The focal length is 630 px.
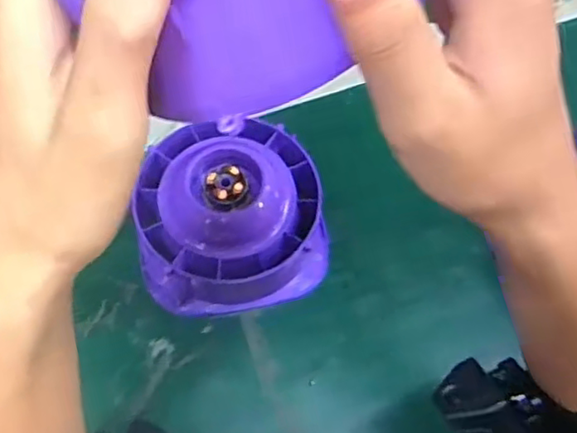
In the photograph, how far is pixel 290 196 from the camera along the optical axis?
430mm

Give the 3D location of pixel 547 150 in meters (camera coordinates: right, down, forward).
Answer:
(0.081, -0.021, 0.207)

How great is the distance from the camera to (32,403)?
0.704 ft

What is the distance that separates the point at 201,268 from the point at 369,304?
0.416 ft

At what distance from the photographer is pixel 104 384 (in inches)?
16.56

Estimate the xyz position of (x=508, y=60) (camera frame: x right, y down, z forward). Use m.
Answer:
(0.061, -0.044, 0.185)

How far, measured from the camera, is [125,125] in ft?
0.528

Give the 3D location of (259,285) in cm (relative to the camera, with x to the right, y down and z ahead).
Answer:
(-2.3, 5.0, 44.9)

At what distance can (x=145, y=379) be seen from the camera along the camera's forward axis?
417 mm

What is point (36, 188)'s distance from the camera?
0.174 m

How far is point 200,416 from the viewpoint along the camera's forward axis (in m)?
0.418

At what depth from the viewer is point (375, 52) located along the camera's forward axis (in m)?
0.168

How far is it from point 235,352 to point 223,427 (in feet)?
0.166

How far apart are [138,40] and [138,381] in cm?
31.8

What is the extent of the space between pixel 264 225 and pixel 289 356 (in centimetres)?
9.4

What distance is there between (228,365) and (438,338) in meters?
0.148

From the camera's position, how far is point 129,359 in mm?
426
